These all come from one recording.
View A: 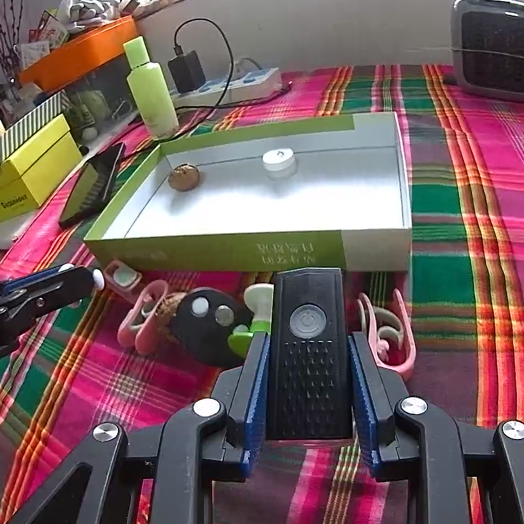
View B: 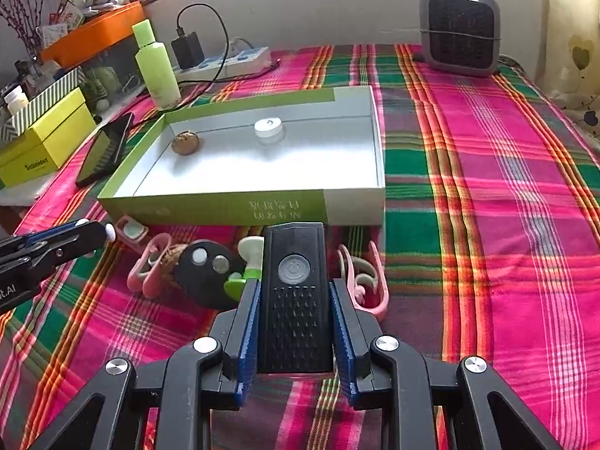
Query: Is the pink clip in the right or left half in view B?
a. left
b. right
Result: a.
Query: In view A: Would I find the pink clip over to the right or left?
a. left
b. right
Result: a.
